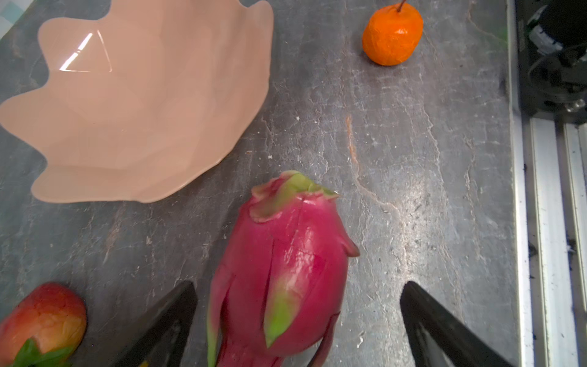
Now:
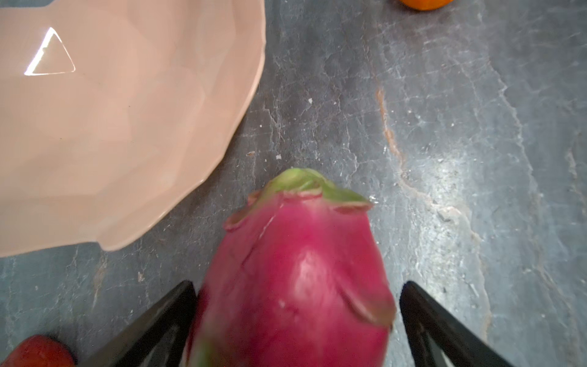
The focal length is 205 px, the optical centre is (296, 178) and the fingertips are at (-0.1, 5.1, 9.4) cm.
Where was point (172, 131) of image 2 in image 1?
[187, 128]
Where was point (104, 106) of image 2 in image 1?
[131, 102]
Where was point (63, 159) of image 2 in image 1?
[95, 139]
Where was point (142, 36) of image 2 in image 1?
[169, 52]
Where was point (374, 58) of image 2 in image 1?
[347, 94]
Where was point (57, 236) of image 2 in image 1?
[98, 194]
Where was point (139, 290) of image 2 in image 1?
[147, 250]
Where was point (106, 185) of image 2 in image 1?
[131, 163]
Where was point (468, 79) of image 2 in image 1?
[409, 117]
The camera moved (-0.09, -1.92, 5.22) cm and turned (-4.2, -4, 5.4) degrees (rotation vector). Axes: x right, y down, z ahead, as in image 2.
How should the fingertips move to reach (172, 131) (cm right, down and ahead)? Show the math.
Same point in image 1: (187, 128)
Lens distortion: small
Without the rotation = (187, 128) rotated by (4.2, 4, -5.4) degrees = (198, 124)
Parallax in x = 198 - 172 = 26 px
Pixels from centre = 198 - 296 = -98 px
Depth = (focal length * move right - pixels from centre * move ahead) / parallax = (205 * (-0.09) - (-98) * 5.22) / 26 = (-18.45 - (-511.56)) / 26 = 493.11 / 26 = 19.0 cm
Right of the camera ~ -11.5 cm
Down from the camera ~ -4.0 cm
Offset = (right, down, depth) - fingertips = (-11.5, -4.0, 19.0) - (-0.1, 5.1, 9.4) = (-11.4, -9.1, 9.6) cm
Would the fingertips close on that exact spot? no
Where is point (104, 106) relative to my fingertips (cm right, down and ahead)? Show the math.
Same point in image 1: (131, 102)
Lens distortion: small
Without the rotation = (131, 102) rotated by (4.2, 4, -5.4) degrees = (143, 104)
Parallax in x = 143 - 104 = 39 px
Pixels from centre = 143 - 296 = -153 px
Depth = (focal length * move right - pixels from centre * move ahead) / parallax = (205 * (-0.09) - (-153) * 5.22) / 39 = (-18.45 - (-798.66)) / 39 = 780.21 / 39 = 20.0 cm
Right of the camera ~ -18.8 cm
Down from the camera ~ -6.5 cm
Offset = (right, down, depth) - fingertips = (-18.8, -6.5, 20.0) - (-0.1, 5.1, 9.4) = (-18.7, -11.6, 10.6) cm
Would the fingertips close on that exact spot? no
